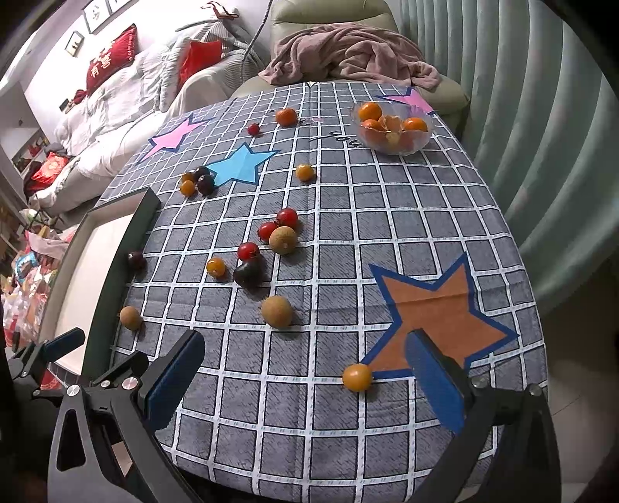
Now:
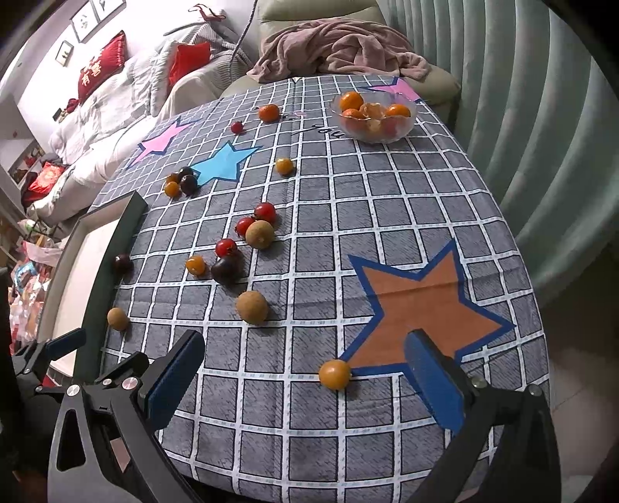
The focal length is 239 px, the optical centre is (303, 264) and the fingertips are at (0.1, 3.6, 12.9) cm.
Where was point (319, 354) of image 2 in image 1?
[341, 358]
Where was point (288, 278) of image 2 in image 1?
[311, 284]
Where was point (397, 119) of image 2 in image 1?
[415, 133]
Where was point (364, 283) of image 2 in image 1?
[384, 292]
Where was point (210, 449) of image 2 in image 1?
[230, 450]
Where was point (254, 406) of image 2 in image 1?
[277, 408]
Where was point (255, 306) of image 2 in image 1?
[281, 311]
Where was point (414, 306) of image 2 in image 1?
[430, 314]
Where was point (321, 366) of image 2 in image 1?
[344, 370]
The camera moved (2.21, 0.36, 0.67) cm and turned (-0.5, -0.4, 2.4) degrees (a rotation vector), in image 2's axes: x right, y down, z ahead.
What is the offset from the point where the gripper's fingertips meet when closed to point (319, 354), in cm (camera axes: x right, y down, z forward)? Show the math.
Match in image 1: (341, 358)
Lens distortion: too large to triangulate
Depth by eye ≈ 16.8 cm
Right of the camera ≈ 1.1 cm
Down from the camera ≈ 6.7 cm
Offset = (right, down, depth) − fingertips = (1.1, 6.7, 16.8) − (0.1, 3.6, 12.9) = (1.0, 3.1, 3.9) cm
Between the fingers? no
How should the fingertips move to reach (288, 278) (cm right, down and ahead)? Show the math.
Match in image 1: (311, 284)
Lens distortion: small
With the camera's turn undone = (311, 284) rotated by (0.5, 0.4, -2.4) degrees = (313, 282)
Disparity in x = 313 − 288 = 25 px
Pixels from centre = 313 − 303 = 10 px
Depth = (focal length × move right − pixels from centre × move ahead) ÷ disparity = (239 × 2.21 − 10 × 0.67) ÷ 25 = (528.19 − 6.7) ÷ 25 = 521.49 ÷ 25 = 20.9 cm
Right of the camera = (x − centre x) × depth ÷ focal length = (288 − 303) × 20.9 ÷ 239 = -1.3 cm
Down from the camera = (y − centre y) × depth ÷ focal length = (278 − 264) × 20.9 ÷ 239 = 1.2 cm
Offset = (right, down, depth) − fingertips = (-1.3, 1.2, 20.9) − (0.1, 3.6, 12.9) = (-1.4, -2.4, 8.0) cm
Between the fingers? no
